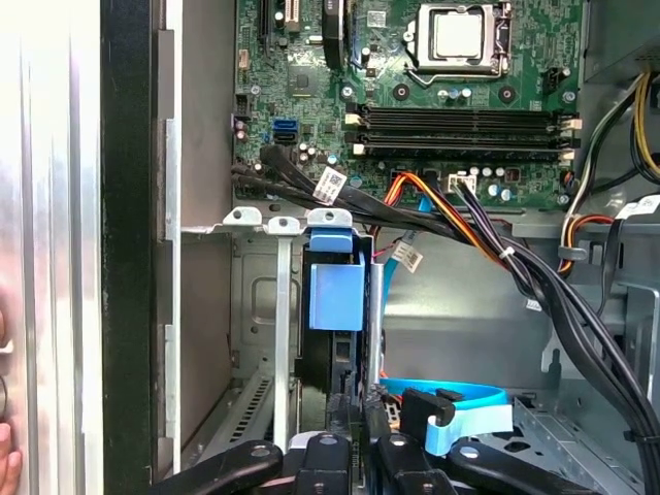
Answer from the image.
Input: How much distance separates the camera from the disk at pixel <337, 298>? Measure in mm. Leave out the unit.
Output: 160
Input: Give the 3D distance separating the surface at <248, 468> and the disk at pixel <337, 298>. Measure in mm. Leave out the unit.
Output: 74
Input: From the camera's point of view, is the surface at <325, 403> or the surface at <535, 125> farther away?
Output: surface at <535, 125>
